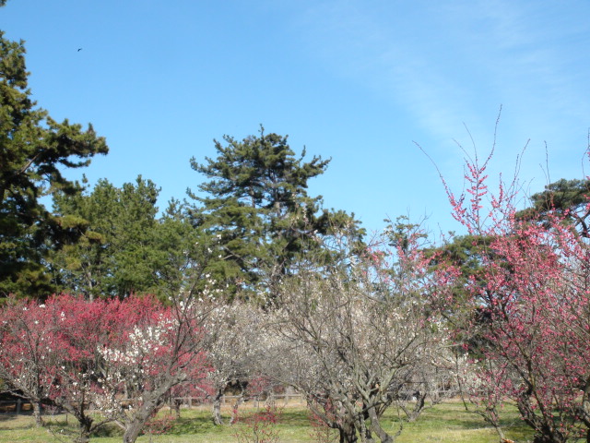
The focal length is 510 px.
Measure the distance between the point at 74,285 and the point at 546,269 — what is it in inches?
1327

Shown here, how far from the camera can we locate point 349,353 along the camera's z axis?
8.19 meters

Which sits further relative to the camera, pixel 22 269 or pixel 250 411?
pixel 250 411

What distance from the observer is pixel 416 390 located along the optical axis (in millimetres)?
19141

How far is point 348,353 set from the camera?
26.9 feet

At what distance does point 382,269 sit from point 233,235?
27.2m

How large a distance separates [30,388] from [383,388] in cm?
1137

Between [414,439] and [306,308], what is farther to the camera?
[414,439]

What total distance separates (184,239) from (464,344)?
25.2 meters

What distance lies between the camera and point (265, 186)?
126ft

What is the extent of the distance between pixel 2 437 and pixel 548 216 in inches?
745

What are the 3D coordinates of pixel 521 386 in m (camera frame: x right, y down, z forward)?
(3.88, 2.82, 8.66)

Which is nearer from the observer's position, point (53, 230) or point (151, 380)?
point (151, 380)

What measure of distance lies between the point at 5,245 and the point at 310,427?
716 inches

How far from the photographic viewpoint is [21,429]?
2062 cm

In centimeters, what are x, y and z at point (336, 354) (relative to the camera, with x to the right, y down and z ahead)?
(80, 261, 989)

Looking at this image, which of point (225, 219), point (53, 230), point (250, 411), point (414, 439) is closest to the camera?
point (414, 439)

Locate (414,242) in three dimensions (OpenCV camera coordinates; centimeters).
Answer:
(240, 42, 1018)

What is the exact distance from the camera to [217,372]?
2036 cm

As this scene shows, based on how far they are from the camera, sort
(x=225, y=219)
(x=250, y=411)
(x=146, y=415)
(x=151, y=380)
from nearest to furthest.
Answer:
(x=146, y=415) < (x=151, y=380) < (x=250, y=411) < (x=225, y=219)

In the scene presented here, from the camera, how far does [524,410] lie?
320 inches

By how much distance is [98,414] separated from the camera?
2389 centimetres

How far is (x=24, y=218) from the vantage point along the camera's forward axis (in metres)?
18.5
